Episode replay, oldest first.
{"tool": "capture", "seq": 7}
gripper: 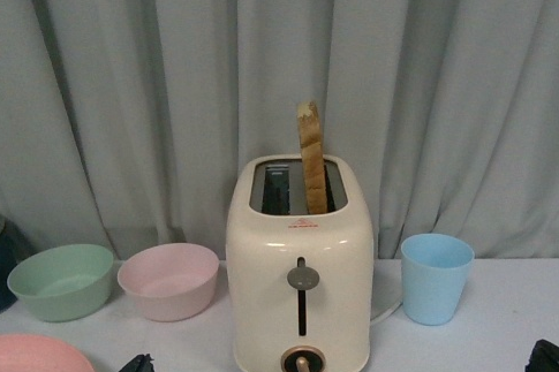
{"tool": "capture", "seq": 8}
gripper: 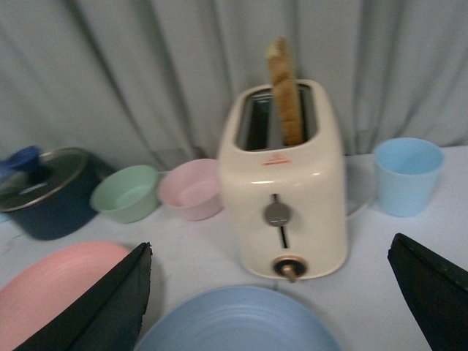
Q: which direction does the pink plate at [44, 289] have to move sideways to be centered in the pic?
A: right
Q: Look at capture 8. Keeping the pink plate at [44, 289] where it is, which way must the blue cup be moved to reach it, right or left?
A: left
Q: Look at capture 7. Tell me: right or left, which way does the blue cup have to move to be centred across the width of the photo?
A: left
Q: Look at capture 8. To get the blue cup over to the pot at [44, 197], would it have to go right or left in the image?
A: left
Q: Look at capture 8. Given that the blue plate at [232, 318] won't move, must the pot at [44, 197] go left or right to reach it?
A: right
